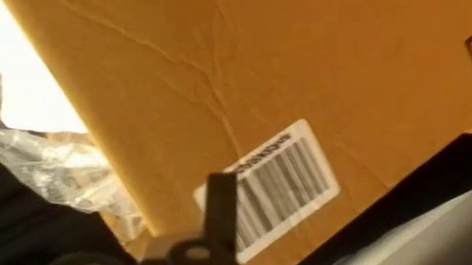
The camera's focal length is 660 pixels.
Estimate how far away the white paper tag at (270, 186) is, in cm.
37.7
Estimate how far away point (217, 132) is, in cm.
34.1
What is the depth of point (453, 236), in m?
0.963
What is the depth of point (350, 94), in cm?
37.5
